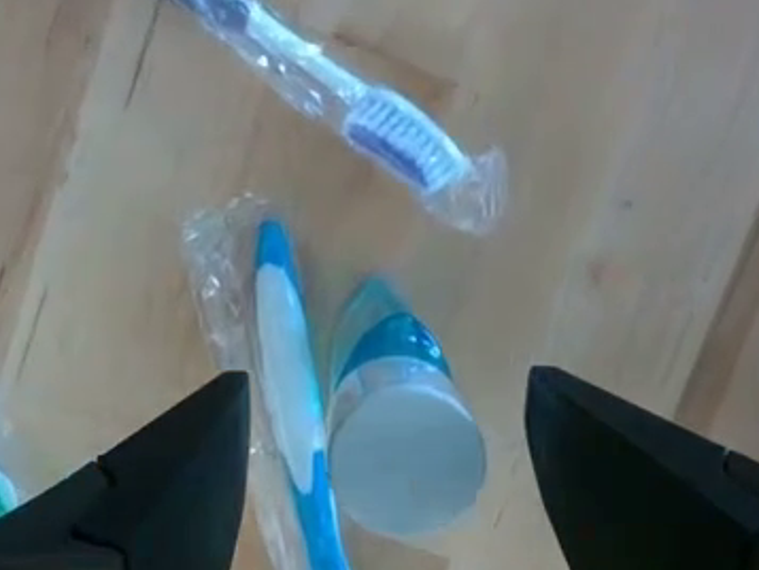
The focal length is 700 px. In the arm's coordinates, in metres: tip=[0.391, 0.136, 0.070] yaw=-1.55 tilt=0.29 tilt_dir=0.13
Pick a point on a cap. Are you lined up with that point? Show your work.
Cap: pixel (400, 451)
Where the gripper would land: (402, 405)
Offset right in the picture: about -0.001 m
Offset up in the picture: about -0.004 m
Picture right, in the arm's axes = (cos(yaw), sin(yaw)) = (cos(-1.55), sin(-1.55)) = (0.021, -1.000)
Picture up, in the arm's axes = (-sin(yaw), cos(yaw)) = (1.000, 0.021)
Move = offset right * picture right + offset up * picture up = -0.001 * (0.021, -1.000) + (-0.004) * (1.000, 0.021) = (-0.004, 0.001) m
Goal = tip + move = (0.391, 0.136) + (-0.004, 0.001) = (0.387, 0.137) m
Length of the move = sqrt((-0.004)^2 + 0.001^2) = 0.004 m
Lined up (within 0.02 m)? 0.004 < 0.02, so yes
